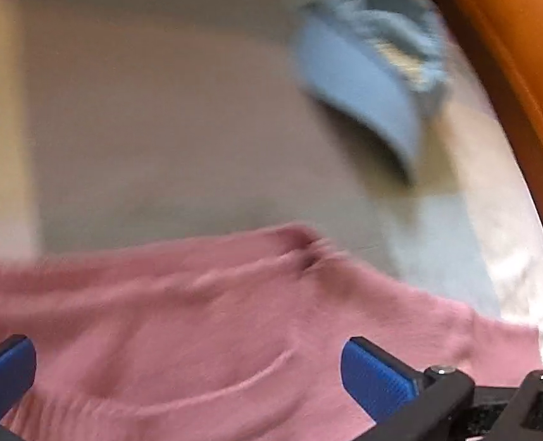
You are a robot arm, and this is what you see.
- Roughly how much farther back than point 43,129 is point 516,320? Reply in plain English.
- 9.7 inches.
- Roughly how much farther back than point 135,97 is point 219,41? Reply in plain English.
- 2.7 inches.
- Kindly provide the distance between point 219,41 and point 86,102. Reply in plain English.
- approx 4.7 inches
- Checking: how far is point 86,102 from my camera right now? Reply in plain English.
- Roughly 8.1 inches from the viewpoint.
- Point 262,386 is how far from point 516,320? Reply in plain English.
- I'd say 13.7 inches.
- How much distance lies between point 43,129 and point 135,97, point to point? Reply in plain English.
- It comes to 2.2 inches.
- How far back from the lens is point 262,386? Reply in plain English.
- 7.8 inches from the camera.
- Estimate how far from the lens point 35,124 is. Reply in plain English.
- Estimated at 7.2 inches.
